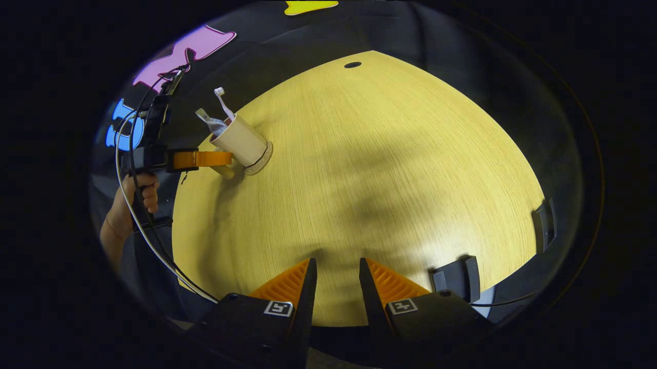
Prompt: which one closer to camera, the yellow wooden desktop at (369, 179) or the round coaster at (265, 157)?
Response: the yellow wooden desktop

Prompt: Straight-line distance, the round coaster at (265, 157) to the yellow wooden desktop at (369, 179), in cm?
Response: 21.5 centimeters

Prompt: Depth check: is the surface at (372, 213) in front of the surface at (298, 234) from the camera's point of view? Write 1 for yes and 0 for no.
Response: 1

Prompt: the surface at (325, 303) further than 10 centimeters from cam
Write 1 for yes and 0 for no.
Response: 1

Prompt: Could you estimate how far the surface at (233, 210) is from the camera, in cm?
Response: 30.3 centimeters

